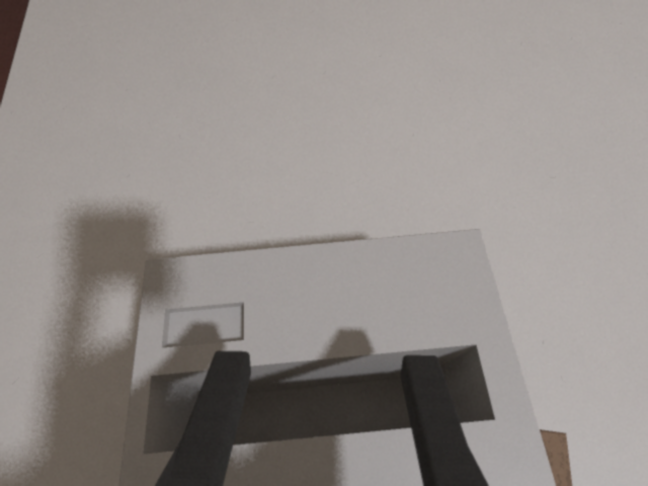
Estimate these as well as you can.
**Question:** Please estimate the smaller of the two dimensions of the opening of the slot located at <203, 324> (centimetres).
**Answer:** 1.4

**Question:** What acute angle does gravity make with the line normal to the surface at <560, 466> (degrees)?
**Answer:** 0

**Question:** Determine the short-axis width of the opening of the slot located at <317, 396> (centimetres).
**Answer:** 2.3

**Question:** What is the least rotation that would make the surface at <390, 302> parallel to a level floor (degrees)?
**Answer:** 0

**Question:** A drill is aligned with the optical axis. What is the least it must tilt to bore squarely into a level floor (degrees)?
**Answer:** 26

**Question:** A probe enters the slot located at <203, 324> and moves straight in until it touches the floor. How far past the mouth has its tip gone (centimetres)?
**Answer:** 0.4

